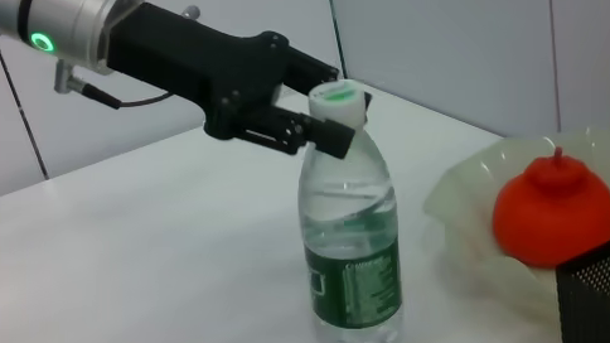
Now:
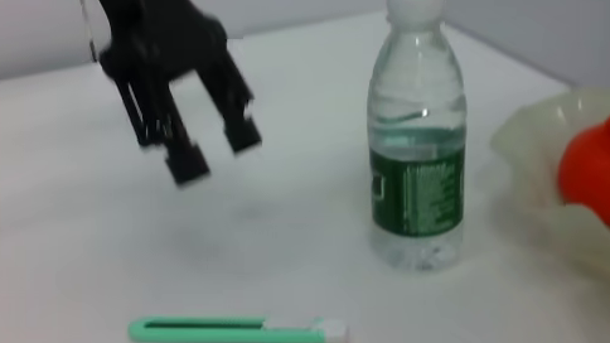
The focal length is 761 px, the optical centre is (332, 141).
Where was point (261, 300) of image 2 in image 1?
out of view
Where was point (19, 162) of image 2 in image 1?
out of view
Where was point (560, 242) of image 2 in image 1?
[501, 292]
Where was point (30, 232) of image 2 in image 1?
out of view
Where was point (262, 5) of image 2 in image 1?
hidden
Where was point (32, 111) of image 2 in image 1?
out of view
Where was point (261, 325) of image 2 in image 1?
out of view
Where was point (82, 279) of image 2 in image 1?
out of view
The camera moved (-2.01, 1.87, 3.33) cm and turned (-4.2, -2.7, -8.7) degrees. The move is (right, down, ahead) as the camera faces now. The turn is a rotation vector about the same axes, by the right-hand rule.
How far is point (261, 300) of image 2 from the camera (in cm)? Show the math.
Match in image 1: out of view, so can't triangulate
Depth: about 46.6 cm
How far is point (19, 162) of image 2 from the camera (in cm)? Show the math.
Match in image 1: out of view, so can't triangulate
Depth: about 65.6 cm
